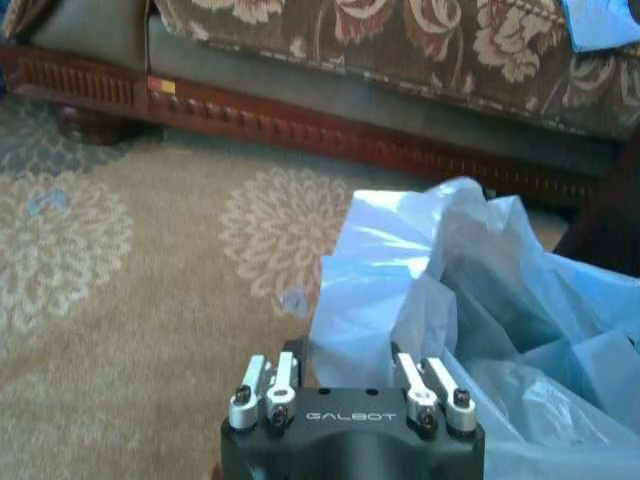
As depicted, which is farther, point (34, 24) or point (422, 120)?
point (422, 120)

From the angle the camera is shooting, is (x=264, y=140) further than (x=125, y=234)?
Yes

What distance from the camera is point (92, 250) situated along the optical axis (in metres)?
0.600

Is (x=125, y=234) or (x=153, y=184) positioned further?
(x=153, y=184)

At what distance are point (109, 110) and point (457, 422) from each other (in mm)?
845

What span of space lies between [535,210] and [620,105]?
1.167 ft

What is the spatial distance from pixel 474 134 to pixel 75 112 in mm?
1006

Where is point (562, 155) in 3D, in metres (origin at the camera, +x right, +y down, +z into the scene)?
(0.732, -0.200, 0.994)

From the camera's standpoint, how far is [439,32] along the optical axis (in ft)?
2.277

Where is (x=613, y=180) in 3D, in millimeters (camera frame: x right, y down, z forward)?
(527, -84, 589)

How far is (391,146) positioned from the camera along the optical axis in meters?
0.878

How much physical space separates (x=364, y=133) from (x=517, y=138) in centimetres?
46.6

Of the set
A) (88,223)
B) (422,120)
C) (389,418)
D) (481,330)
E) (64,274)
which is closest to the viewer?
(389,418)

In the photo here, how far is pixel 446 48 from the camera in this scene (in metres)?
0.708

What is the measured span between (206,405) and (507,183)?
962mm

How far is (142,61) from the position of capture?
70.2 cm

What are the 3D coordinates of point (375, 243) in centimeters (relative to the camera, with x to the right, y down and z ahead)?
(4.0, 0.1, 25.8)

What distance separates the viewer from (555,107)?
813 mm

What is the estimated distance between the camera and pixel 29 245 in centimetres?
57.4

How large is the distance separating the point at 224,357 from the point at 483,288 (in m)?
0.401

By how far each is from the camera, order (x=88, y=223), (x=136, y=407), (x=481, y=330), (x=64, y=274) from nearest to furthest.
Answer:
1. (x=481, y=330)
2. (x=136, y=407)
3. (x=64, y=274)
4. (x=88, y=223)

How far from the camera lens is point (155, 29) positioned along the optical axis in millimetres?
681

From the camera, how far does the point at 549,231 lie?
3.623ft
